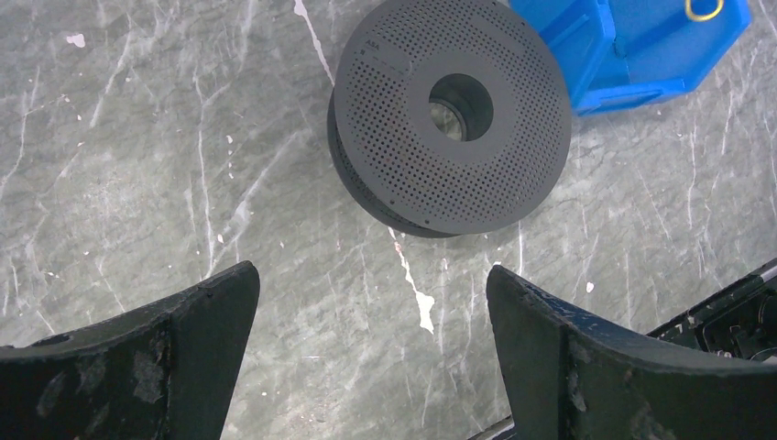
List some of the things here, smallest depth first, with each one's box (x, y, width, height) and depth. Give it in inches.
dark gray plastic spool: [334, 0, 237, 236]; 14.9 in
blue plastic bin: [510, 0, 240, 116]; 16.7 in

